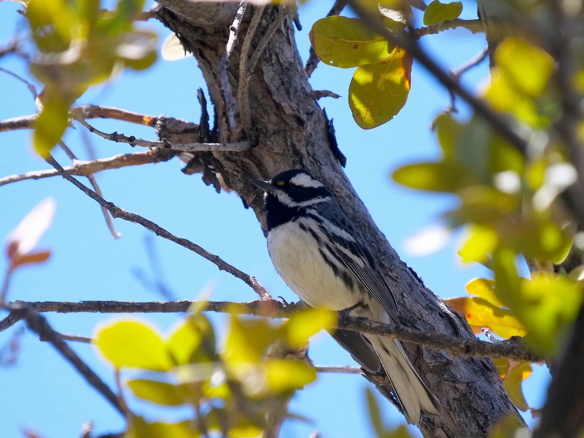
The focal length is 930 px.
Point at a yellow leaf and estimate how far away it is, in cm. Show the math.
Position in the image: (487, 316)
Edges: (444, 300), (525, 333)
Size in pixels = √((525 - 444)² + (333 - 300)²) = 87 px
True size ≈ 3.0 cm
Distance from the camera = focal length · true size / size in pixels = 930 · 3.0 / 87 = 32.1 cm
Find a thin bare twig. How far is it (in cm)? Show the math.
Position in the image: (164, 232)
Edges: (46, 160), (269, 295)
Size in pixels = √((269 - 46)² + (295 - 160)²) = 261 px
True size ≈ 9.6 cm
Distance from the camera = focal length · true size / size in pixels = 930 · 9.6 / 261 = 34.2 cm
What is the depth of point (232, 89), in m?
0.398
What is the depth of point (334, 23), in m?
0.319
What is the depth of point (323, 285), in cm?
42.1
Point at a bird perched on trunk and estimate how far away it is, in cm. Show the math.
Position in the image: (338, 278)
Edges: (274, 176), (431, 414)
Size in pixels = √((431 - 274)² + (414 - 176)²) = 285 px
True size ≈ 12.9 cm
Distance from the camera = focal length · true size / size in pixels = 930 · 12.9 / 285 = 42.1 cm
